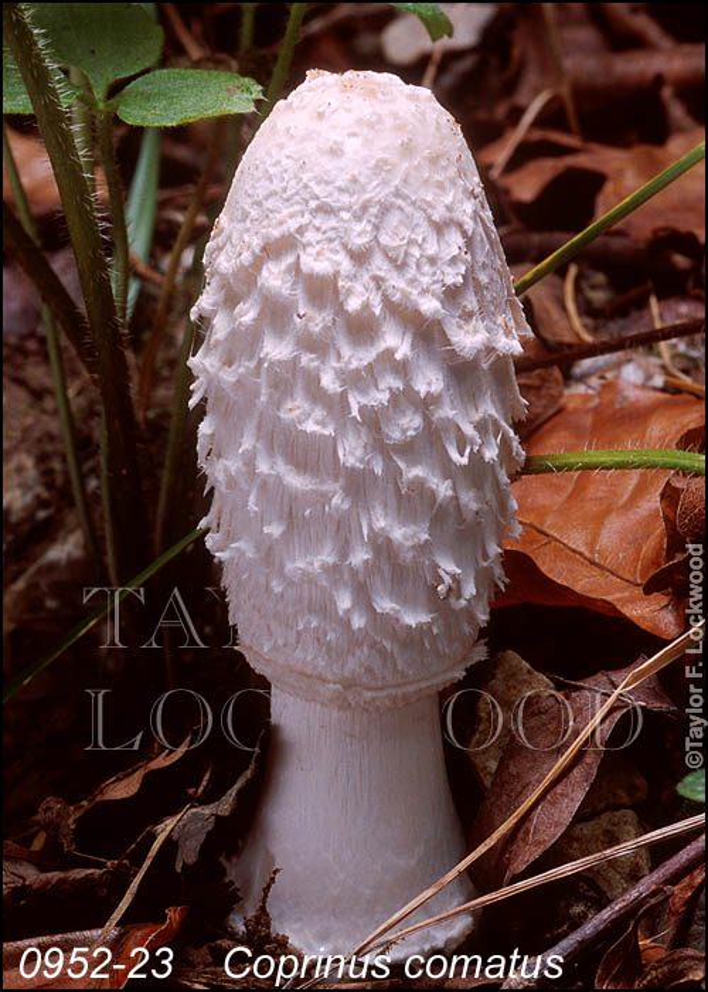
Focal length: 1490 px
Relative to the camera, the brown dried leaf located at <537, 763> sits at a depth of 9 in.
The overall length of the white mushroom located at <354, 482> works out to 5 in.
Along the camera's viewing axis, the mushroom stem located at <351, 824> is 9 in out.
